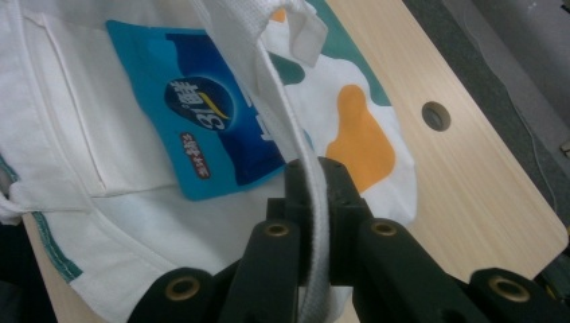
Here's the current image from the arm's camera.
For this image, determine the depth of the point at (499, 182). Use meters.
about 0.43 meters

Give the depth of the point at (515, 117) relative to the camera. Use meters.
about 1.55 meters

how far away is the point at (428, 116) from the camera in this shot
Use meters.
about 0.44 meters

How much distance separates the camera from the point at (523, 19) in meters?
about 1.84 meters

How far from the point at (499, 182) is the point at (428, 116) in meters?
about 0.14 meters

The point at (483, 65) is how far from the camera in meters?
about 1.62 meters

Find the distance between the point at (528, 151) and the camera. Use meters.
about 1.50 meters

